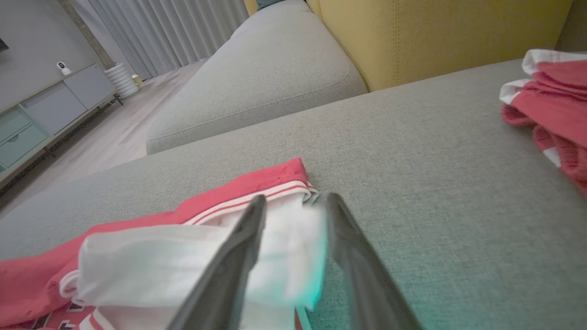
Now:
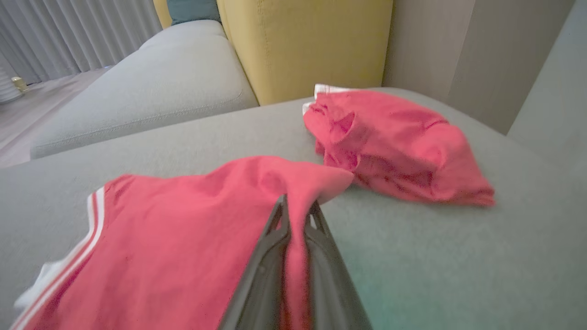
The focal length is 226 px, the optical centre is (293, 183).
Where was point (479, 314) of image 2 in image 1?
out of view
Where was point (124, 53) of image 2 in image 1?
[215, 45]
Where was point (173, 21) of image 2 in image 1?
[259, 6]
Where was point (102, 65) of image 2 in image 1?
[198, 58]
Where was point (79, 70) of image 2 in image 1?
[180, 65]
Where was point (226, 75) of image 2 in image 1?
[328, 54]
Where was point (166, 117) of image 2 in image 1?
[267, 107]
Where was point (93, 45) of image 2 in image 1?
[190, 40]
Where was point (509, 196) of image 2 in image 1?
out of view
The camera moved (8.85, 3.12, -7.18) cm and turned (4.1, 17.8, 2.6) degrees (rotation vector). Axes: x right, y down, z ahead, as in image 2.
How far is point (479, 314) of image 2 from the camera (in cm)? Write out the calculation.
In image 1: out of view, so can't triangulate
Estimated depth ~ 13.0 cm
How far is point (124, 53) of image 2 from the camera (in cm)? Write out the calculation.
In image 1: (215, 45)
Lens distortion: too large to triangulate
Estimated depth ~ 288.4 cm
